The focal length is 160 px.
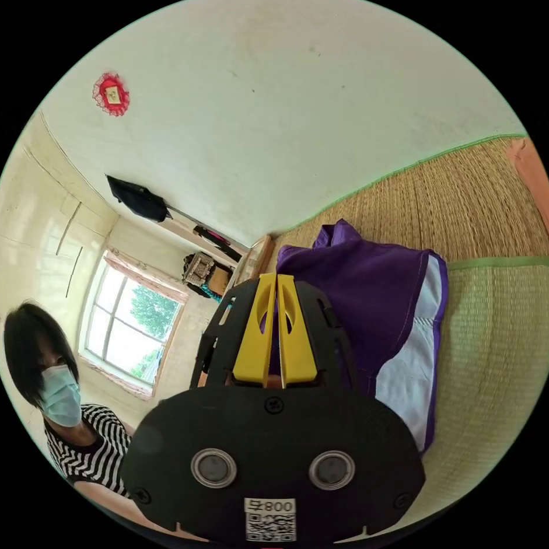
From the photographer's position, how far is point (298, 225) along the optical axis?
0.72 meters

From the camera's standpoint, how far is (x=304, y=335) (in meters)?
0.07

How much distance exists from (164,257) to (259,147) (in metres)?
3.12

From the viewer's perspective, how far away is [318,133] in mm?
305

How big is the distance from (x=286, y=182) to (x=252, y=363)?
58.4 cm

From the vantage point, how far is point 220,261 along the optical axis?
2494mm

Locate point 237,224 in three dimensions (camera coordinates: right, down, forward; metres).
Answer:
(-0.235, -0.317, 1.006)

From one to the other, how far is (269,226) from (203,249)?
5.610ft

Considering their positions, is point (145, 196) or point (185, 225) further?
point (185, 225)

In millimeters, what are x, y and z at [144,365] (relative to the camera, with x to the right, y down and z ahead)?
(-2688, 1846, 2405)

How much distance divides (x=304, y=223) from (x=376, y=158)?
15.62 inches

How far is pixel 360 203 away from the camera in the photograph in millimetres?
388

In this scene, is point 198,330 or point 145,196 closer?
point 145,196

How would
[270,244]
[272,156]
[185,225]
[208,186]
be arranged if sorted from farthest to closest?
[185,225] → [270,244] → [208,186] → [272,156]

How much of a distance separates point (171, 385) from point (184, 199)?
3576mm

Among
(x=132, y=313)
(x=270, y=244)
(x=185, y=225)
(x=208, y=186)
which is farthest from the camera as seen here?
(x=132, y=313)

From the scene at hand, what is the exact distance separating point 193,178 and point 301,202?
1.789 ft

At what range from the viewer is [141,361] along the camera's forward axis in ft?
7.85

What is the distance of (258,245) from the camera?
104.6 centimetres

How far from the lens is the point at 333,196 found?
1.613 ft

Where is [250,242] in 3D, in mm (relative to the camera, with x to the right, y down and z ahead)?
(-182, -240, 1224)

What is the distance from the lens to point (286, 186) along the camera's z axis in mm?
540
